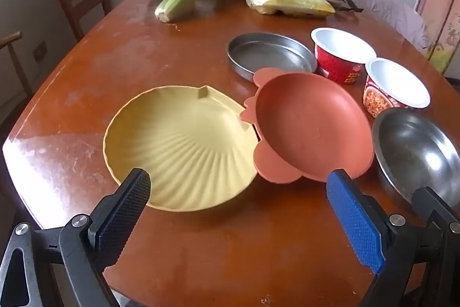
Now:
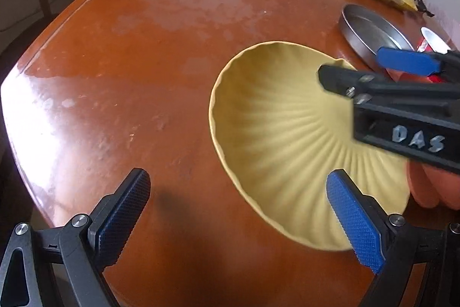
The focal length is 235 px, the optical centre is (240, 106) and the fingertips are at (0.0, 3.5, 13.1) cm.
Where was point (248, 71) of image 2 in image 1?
[135, 114]
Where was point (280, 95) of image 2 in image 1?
[162, 123]
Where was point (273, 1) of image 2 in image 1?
[176, 54]
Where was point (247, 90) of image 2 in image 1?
[136, 124]
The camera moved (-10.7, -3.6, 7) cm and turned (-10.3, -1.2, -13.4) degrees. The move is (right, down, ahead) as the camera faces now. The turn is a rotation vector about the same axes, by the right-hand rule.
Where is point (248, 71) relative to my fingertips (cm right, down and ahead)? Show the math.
Same point in image 1: (135, 114)
Lens distortion: too large to triangulate
Estimated depth ≈ 15.9 cm
Right of the camera = (x - centre x) × depth / focal length = (248 - 240) × 15.9 / 235 = 0.5 cm
Down from the camera = (y - centre y) × depth / focal length = (71 - 106) × 15.9 / 235 = -2.4 cm
Offset = (right, down, depth) - fingertips = (0.5, -2.4, 15.9) - (0.0, 3.5, 13.1) = (0.5, -5.9, 2.8) cm
Is that point where the fingertips would close? no
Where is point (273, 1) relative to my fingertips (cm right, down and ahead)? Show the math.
Same point in image 1: (176, 54)
Lens distortion: too large to triangulate
Estimated depth ≈ 26.8 cm
Right of the camera ≈ 4.1 cm
Down from the camera ≈ -12.9 cm
Offset = (right, down, depth) - fingertips = (4.1, -12.9, 26.8) - (0.0, 3.5, 13.1) = (4.1, -16.4, 13.7) cm
Is that point where the fingertips would close? no
